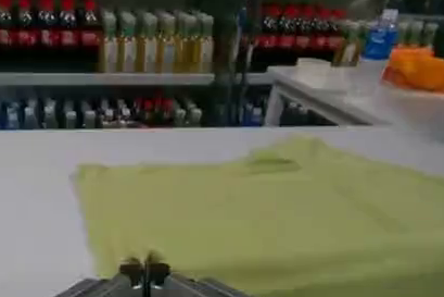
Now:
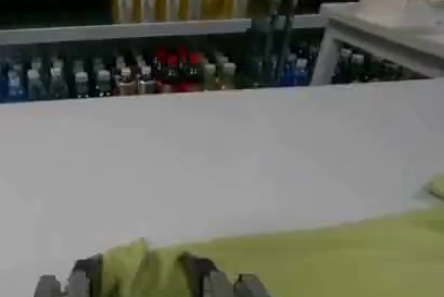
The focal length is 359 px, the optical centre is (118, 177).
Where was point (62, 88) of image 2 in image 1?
[53, 124]
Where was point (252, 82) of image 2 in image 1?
[215, 124]
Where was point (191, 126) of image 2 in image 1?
[154, 148]
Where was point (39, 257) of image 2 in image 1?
[55, 214]
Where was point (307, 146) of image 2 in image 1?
[228, 162]
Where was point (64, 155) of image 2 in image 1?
[67, 161]
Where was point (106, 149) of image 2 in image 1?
[96, 159]
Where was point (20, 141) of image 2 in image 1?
[36, 152]
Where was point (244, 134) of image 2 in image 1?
[189, 153]
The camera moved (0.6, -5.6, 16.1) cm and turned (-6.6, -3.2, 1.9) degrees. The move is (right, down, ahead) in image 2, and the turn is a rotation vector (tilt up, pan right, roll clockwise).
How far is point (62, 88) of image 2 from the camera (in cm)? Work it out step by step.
Same point in image 1: (53, 124)
Lens distortion: small
Without the rotation = (53, 124) rotated by (6.6, 3.2, -1.9) degrees = (70, 83)
Parallax in x = 70 − 62 = 8 px, too small to triangulate
Depth by eye ≈ 112.7 cm
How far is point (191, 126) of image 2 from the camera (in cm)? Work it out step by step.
Same point in image 1: (154, 148)
Lens distortion: small
Without the rotation = (154, 148) rotated by (6.6, 3.2, -1.9) degrees = (173, 104)
Parallax in y = 104 − 126 = -22 px
Pixels from centre = 104 − 177 = -73 px
Depth = (focal length × move down − pixels from centre × move ahead) ÷ parallax = (359 × (-5.6) − (-73) × 16.1) ÷ (-22) = (-2010.4 − (-1175.3)) ÷ (-22) = -835.1 ÷ (-22) = 38.0 cm
